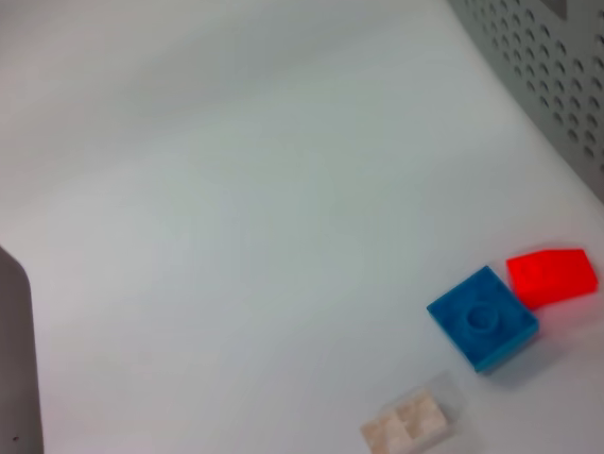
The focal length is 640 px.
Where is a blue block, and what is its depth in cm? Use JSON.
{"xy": [484, 320], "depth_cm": 26.1}
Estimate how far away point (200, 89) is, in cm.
40.4
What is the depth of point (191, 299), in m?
0.327
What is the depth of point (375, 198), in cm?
32.0
